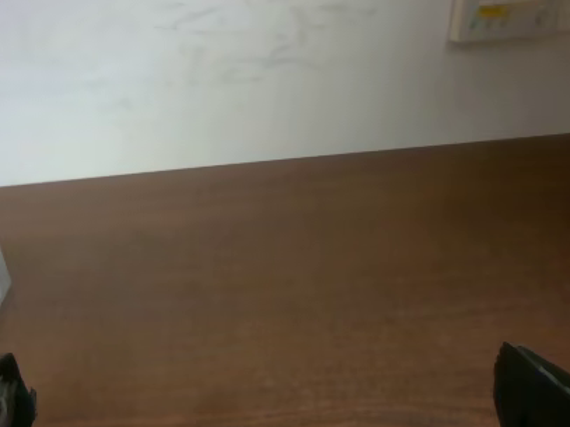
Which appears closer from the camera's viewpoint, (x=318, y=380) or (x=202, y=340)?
(x=318, y=380)

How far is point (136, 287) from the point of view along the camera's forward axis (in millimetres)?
385

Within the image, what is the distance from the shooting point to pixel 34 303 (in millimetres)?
369

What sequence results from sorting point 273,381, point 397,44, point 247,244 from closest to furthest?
point 273,381, point 247,244, point 397,44

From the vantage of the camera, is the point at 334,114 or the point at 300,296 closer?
the point at 300,296

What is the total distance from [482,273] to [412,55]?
31.8 centimetres

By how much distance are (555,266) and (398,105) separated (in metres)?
0.298

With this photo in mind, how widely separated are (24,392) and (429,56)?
611mm

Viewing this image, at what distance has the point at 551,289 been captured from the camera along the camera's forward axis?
1.257 ft

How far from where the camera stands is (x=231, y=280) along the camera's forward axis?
0.395m

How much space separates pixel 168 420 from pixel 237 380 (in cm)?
5.1

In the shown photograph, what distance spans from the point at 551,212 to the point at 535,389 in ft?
1.537

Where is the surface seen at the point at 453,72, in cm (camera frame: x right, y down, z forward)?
(21.7, -18.5, 61.5)

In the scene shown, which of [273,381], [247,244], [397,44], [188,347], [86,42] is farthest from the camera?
[397,44]

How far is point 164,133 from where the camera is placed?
1.932ft

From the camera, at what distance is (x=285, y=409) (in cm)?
28.3

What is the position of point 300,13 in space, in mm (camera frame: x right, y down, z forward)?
(17, -239, 545)

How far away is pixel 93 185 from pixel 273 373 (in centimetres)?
37.9

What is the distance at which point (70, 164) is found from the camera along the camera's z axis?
1.927ft

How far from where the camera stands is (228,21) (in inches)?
21.08

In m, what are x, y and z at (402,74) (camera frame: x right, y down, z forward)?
(0.150, -0.180, 0.605)

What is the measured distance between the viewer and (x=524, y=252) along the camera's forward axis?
0.428m
